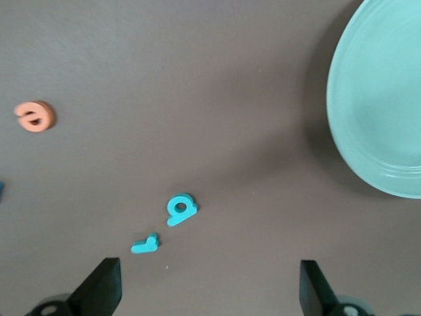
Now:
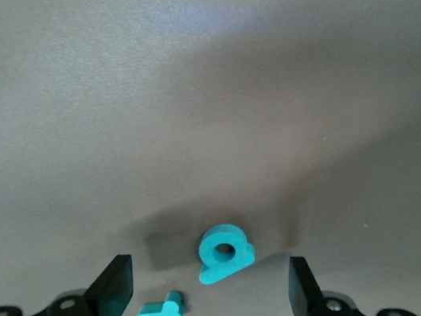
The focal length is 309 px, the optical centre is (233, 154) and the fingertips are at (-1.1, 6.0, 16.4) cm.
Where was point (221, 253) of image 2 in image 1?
[179, 208]
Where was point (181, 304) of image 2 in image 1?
[157, 239]
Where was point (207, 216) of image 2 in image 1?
[171, 189]
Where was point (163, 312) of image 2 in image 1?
[147, 243]
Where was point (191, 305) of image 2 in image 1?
[163, 238]
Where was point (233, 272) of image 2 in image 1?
[185, 218]
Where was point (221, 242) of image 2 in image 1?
[179, 202]
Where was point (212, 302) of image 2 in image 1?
[175, 236]
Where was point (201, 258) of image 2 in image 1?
[168, 211]
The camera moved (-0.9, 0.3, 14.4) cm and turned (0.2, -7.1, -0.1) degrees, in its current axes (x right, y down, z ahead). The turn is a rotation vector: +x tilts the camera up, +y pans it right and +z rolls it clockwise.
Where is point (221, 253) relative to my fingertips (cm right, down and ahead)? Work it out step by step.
In image 1: (179, 208)
Lens distortion: small
With the camera's turn undone = (179, 208) rotated by (-0.2, 7.1, 0.1) degrees = (218, 208)
Disparity in y = 208 − 253 = -45 px
Pixels from centre = 208 − 154 = 54 px
Depth = (focal length × move down − pixels from centre × move ahead) ÷ disparity = (309 × 0.3 − 54 × 14.4) ÷ (-45) = (92.7 − 777.6) ÷ (-45) = -684.9 ÷ (-45) = 15.2 cm
Right of the camera = (x − centre x) × depth ÷ focal length = (221 − 233) × 15.2 ÷ 309 = -0.6 cm
Down from the camera = (y − centre y) × depth ÷ focal length = (253 − 154) × 15.2 ÷ 309 = 4.9 cm
From the fingertips = (right, down, depth) − fingertips = (-0.6, 4.9, 15.2) − (-1.1, 6.0, 16.4) = (0.5, -1.1, -1.2) cm
Would the fingertips close on that exact spot? maybe
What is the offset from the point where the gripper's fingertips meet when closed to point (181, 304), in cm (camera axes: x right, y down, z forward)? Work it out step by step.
In image 1: (157, 239)
Lens distortion: small
With the camera's turn undone = (157, 239) rotated by (-0.2, 7.1, 0.1) degrees = (196, 238)
Disparity in y = 238 − 304 = -66 px
Pixels from centre = 238 − 154 = 84 px
Depth = (focal length × move down − pixels from centre × move ahead) ÷ disparity = (309 × 0.3 − 84 × 14.4) ÷ (-66) = (92.7 − 1209.6) ÷ (-66) = -1116.9 ÷ (-66) = 16.9 cm
Right of the camera = (x − centre x) × depth ÷ focal length = (181 − 233) × 16.9 ÷ 309 = -2.8 cm
Down from the camera = (y − centre y) × depth ÷ focal length = (304 − 154) × 16.9 ÷ 309 = 8.2 cm
From the fingertips = (right, down, depth) − fingertips = (-2.8, 8.2, 16.9) − (-1.1, 6.0, 16.4) = (-1.7, 2.2, 0.5) cm
Would the fingertips close on that exact spot? no
